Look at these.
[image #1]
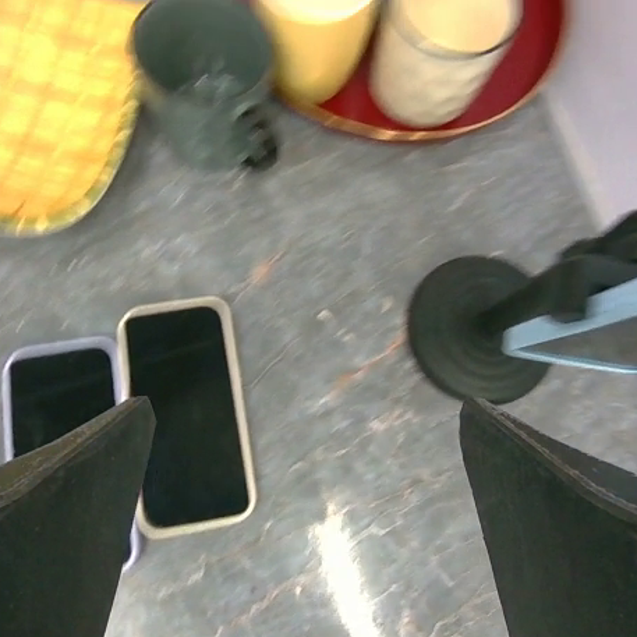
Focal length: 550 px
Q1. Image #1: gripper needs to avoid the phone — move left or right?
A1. Right

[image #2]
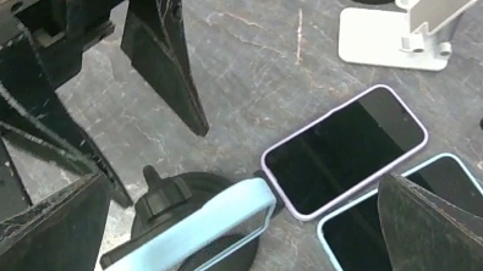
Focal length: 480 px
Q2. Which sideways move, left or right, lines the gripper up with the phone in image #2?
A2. Right

